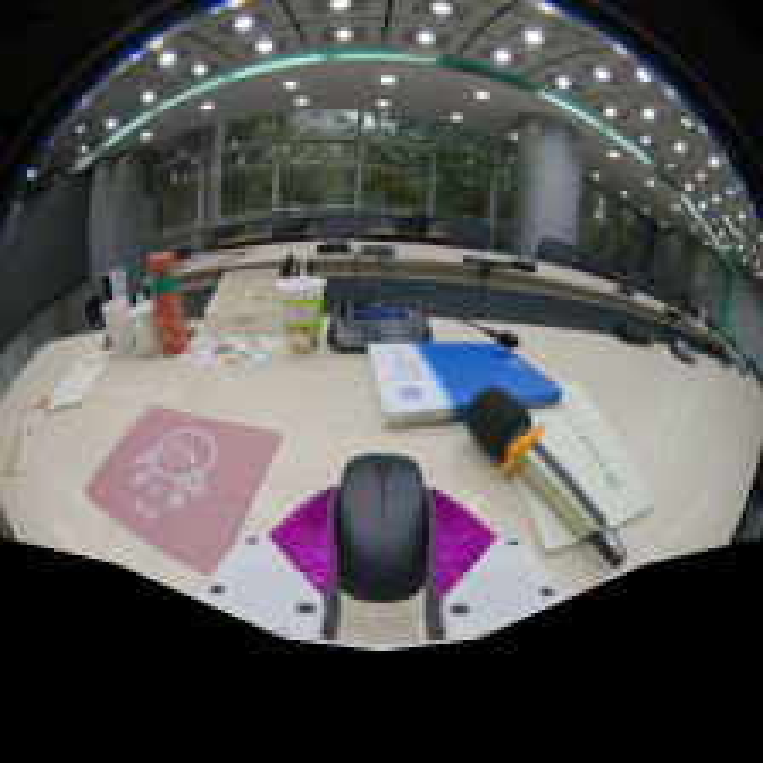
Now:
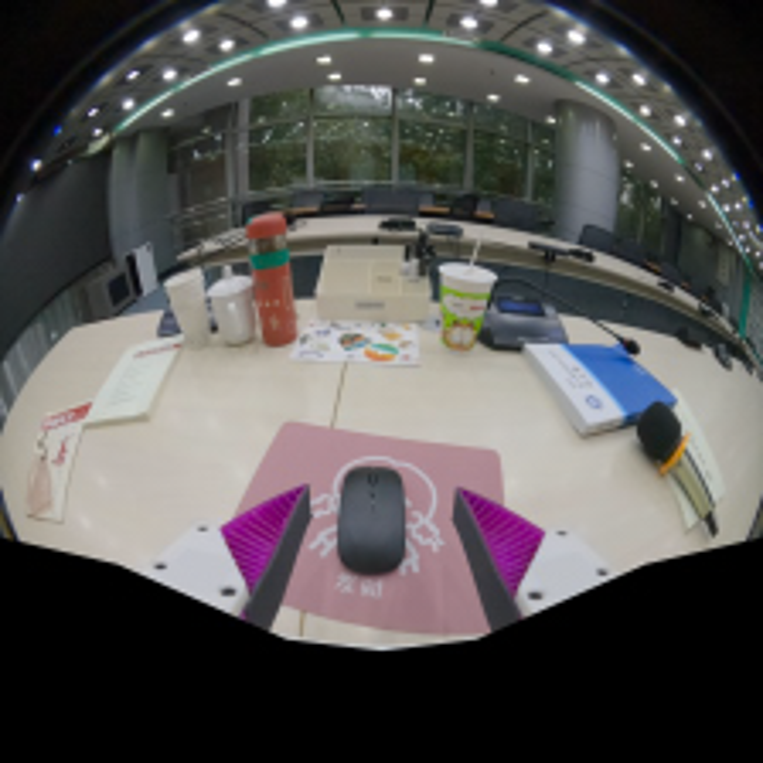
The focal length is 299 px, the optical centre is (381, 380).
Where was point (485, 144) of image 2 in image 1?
[453, 166]
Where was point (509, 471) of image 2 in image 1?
[283, 449]
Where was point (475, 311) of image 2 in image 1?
[303, 317]
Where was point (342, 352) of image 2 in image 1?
[209, 358]
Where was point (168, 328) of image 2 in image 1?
[108, 343]
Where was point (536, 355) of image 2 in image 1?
[372, 354]
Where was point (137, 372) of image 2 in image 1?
[83, 375]
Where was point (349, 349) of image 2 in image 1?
[216, 356]
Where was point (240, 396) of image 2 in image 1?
[134, 390]
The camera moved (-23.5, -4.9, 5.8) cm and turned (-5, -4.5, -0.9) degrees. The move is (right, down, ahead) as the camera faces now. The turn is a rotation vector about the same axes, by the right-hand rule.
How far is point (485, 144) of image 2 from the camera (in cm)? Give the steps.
Same point in image 1: (453, 166)
Lens distortion: too large to triangulate
Depth by eye ≈ 371.6 cm
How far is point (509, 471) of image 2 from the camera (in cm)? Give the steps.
Same point in image 1: (283, 449)
Lens distortion: too large to triangulate
Depth by eye ≈ 29.9 cm
